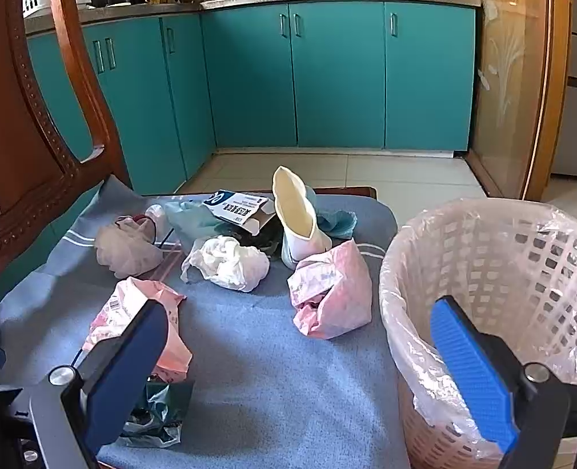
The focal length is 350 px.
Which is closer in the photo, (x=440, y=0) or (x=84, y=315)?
(x=84, y=315)

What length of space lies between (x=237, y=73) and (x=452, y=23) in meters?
1.017

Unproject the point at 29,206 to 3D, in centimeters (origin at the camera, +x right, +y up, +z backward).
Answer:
(-31.8, 2.7, -34.6)

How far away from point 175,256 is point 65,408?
1.158ft

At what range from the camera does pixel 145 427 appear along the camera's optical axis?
19.0 cm

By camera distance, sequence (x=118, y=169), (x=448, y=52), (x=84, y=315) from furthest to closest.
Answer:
(x=448, y=52)
(x=118, y=169)
(x=84, y=315)

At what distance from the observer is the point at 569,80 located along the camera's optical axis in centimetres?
106.0

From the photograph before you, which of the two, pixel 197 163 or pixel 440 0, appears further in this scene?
pixel 197 163

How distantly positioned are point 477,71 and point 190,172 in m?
1.401

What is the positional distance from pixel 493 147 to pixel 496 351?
143.7 cm

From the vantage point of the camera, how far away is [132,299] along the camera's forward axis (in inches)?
10.85

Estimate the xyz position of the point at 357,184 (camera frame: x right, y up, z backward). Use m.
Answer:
(0.288, 0.207, -1.431)

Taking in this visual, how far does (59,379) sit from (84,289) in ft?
1.136

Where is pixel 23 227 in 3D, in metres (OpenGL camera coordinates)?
(-0.318, 0.001, -0.334)

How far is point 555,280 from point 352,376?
0.932 ft

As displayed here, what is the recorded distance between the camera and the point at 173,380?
0.232 meters

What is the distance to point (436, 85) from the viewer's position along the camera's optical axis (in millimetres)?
1385

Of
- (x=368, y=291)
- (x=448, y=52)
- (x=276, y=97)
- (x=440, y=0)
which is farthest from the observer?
(x=276, y=97)

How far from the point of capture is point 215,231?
37.1cm

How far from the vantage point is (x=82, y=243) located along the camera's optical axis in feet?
1.454

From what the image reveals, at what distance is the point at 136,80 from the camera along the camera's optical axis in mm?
1027

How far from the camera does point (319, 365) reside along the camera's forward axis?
0.852 feet

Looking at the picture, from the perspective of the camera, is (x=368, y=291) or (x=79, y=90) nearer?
(x=368, y=291)
